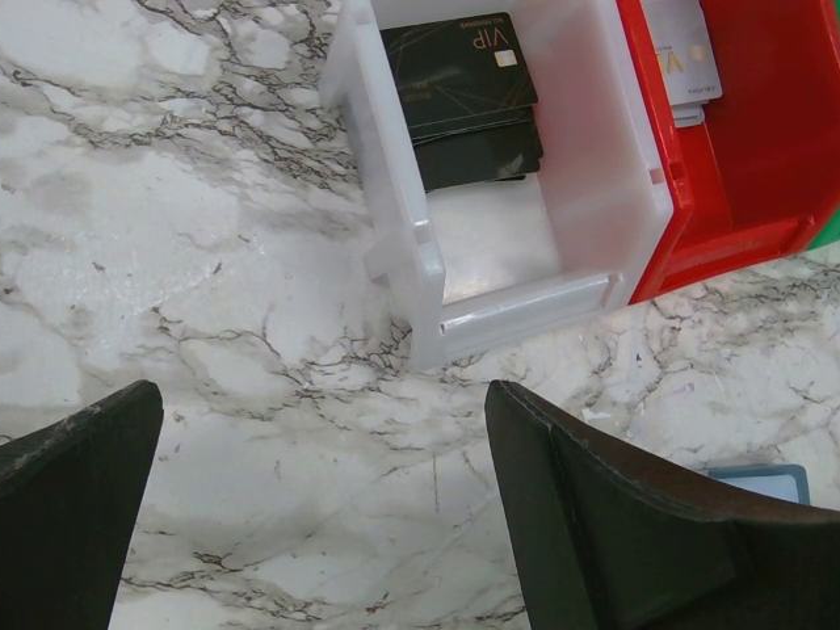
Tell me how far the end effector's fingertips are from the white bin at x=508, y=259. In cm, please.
19.4 cm
